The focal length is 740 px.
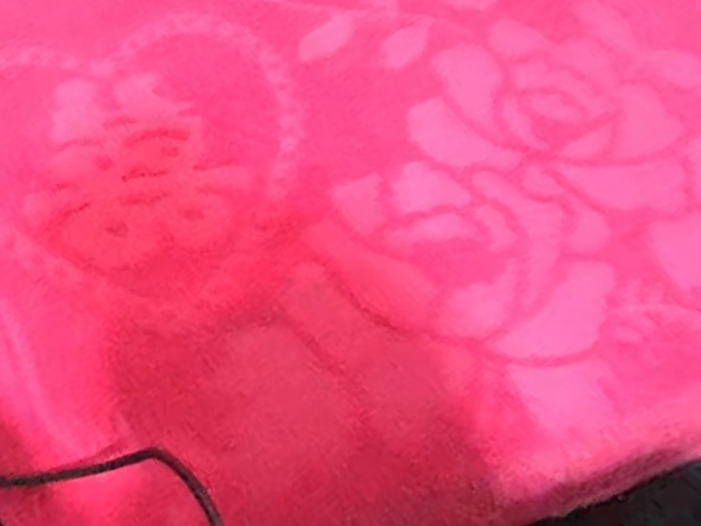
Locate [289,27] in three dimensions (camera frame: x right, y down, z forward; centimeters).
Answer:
(-4.4, -16.5, 49.7)

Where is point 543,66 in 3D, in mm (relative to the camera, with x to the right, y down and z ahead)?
(131, -137, 513)

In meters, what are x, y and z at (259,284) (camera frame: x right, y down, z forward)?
(-0.055, 0.011, 0.430)

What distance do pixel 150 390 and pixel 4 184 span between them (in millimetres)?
156

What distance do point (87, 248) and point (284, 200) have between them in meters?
0.12

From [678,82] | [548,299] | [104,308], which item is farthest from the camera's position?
[678,82]

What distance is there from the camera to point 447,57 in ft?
1.66

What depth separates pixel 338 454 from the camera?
1.371 feet

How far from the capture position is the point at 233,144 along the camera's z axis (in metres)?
0.46

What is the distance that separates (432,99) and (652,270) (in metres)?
0.17

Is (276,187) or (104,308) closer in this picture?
(104,308)

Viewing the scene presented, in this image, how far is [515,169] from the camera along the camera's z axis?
0.47 metres

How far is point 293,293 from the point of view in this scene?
0.43 m

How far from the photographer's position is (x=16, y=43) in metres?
0.46

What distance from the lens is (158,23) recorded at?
0.49 m

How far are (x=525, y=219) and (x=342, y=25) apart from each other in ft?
0.60

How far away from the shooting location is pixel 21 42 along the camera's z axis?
464 mm

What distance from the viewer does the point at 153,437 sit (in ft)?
1.30

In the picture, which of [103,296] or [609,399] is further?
[609,399]

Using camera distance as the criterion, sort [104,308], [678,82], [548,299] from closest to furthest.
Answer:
[104,308], [548,299], [678,82]

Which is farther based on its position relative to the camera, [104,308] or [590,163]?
[590,163]

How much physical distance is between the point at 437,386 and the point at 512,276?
80mm

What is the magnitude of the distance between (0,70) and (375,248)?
27.2cm
